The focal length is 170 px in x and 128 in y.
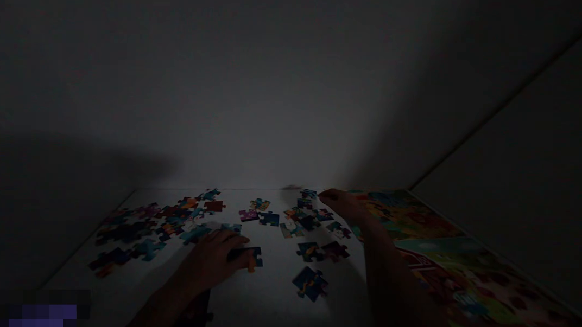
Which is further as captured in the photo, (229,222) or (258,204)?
(258,204)

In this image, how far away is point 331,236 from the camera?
40.0 cm

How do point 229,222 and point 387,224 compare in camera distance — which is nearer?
point 229,222

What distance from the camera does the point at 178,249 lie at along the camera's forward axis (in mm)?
300

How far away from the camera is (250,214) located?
0.418 metres

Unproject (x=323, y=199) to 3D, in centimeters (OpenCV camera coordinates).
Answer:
(7.6, 11.6, 41.5)

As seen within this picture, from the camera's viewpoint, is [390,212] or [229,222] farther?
[390,212]

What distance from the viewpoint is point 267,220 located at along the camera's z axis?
410mm

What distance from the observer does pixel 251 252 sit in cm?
30.5

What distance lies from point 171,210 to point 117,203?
14.4 cm

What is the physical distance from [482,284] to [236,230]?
20.16 inches

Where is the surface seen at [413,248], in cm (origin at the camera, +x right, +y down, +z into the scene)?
(28.1, 26.4, 41.6)

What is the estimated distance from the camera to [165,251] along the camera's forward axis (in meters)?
0.292

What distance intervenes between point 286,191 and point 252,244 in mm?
239

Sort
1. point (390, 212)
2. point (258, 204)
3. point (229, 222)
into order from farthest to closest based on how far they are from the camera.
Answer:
point (390, 212) → point (258, 204) → point (229, 222)

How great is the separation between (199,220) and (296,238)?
0.234m

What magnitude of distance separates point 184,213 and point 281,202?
254mm

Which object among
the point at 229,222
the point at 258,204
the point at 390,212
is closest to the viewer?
the point at 229,222

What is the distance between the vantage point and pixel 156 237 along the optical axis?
1.024 feet

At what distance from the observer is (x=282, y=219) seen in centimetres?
42.1

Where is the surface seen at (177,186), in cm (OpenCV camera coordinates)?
(-33.3, 9.2, 45.6)

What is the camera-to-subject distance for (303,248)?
1.171 ft

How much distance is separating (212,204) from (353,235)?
368 millimetres
